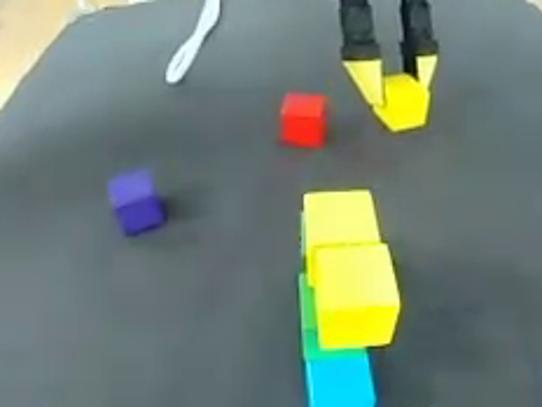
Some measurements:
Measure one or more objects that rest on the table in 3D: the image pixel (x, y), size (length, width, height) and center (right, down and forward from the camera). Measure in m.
1. purple cube: [139, 209], [0.032, 0.030, 0.029], [-0.091, -0.001, 0.335] m

